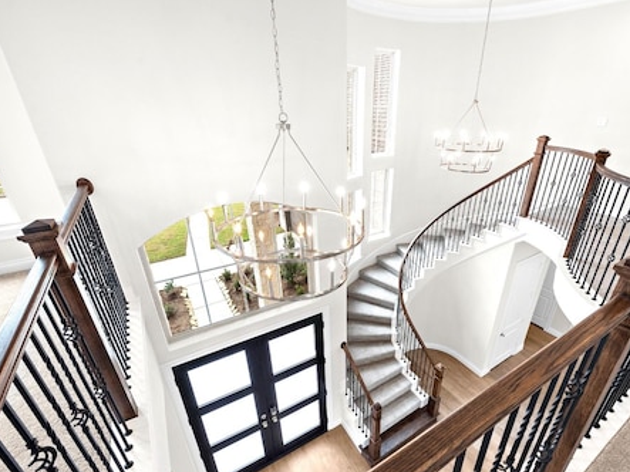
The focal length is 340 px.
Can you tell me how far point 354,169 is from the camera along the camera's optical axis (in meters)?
6.04

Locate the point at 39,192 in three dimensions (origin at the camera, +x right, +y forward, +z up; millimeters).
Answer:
(-2843, 3880, 429)

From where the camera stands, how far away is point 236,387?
14.3 ft

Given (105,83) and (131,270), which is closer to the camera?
(105,83)

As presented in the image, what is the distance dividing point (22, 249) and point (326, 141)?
11.4 ft

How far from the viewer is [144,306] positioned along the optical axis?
3.40 metres

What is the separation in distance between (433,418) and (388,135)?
194 inches

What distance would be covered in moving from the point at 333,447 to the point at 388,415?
1.00m

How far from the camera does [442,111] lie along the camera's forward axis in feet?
20.9

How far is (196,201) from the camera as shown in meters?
3.30

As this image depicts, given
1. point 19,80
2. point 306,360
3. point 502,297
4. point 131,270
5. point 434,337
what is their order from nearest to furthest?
point 19,80
point 131,270
point 306,360
point 502,297
point 434,337

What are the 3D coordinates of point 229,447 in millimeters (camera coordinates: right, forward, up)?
(-1130, 4554, -2892)

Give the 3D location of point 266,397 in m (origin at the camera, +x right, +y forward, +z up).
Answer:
(-0.63, 4.54, -2.21)

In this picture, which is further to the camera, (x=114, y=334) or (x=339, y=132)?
(x=339, y=132)

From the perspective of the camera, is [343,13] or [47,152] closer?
[47,152]

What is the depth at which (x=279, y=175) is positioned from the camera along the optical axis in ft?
11.6

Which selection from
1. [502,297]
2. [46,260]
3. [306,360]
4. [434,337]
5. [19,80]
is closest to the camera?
[46,260]

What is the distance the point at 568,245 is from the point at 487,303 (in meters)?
2.84

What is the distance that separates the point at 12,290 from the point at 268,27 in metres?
3.53

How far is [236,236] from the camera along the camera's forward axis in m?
2.09

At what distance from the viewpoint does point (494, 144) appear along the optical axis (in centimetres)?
627

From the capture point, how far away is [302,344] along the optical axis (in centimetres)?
455

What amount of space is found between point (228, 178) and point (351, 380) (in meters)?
3.47
